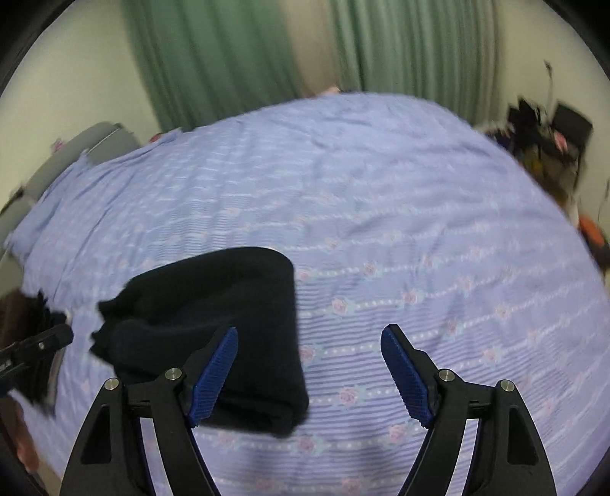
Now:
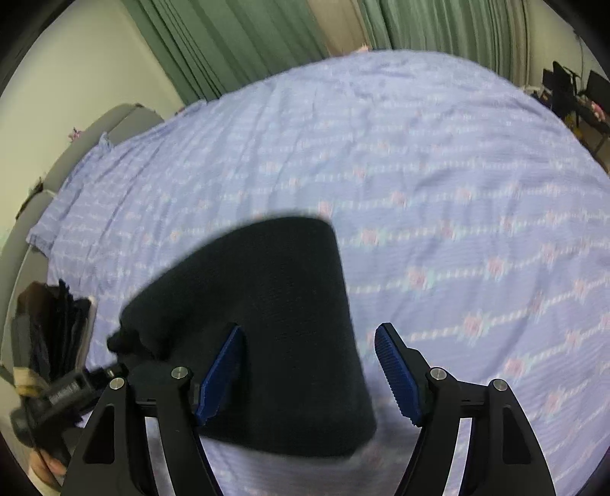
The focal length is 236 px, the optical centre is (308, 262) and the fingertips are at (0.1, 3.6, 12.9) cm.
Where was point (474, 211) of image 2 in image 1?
[398, 251]
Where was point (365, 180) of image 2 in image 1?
[305, 227]
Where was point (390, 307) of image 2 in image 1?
[315, 327]
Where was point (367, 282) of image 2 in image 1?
[300, 308]
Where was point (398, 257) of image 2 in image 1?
[325, 290]
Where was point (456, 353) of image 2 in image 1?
[369, 364]
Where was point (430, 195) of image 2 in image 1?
[359, 239]
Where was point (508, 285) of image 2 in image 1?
[422, 312]
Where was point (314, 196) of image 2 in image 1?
[263, 240]
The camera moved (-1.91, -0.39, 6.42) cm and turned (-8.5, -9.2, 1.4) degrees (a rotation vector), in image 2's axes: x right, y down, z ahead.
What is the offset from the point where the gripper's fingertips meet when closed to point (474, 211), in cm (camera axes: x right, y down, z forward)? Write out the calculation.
Same point in image 1: (398, 251)
Lens distortion: too large to triangulate
Depth ≈ 20.8 cm
Right of the camera ≈ 18.4 cm
Down from the camera ≈ -5.6 cm
From the fingertips = (right, down, depth) − fingertips = (18.4, -5.6, 20.8) − (0.1, 3.6, 12.9) = (18.3, -9.2, 7.9) cm
If I closed now, would that point be between the fingertips? no
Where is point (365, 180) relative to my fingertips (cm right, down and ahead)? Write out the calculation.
Same point in image 1: (305, 227)
Lens distortion: too large to triangulate
Depth ≈ 27.2 cm
Right of the camera ≈ 7.0 cm
Down from the camera ≈ -10.0 cm
From the fingertips = (right, down, depth) − fingertips = (7.0, -10.0, 27.2) − (0.1, 3.6, 12.9) = (6.9, -13.6, 14.3) cm
If I closed now, would that point be between the fingertips? no
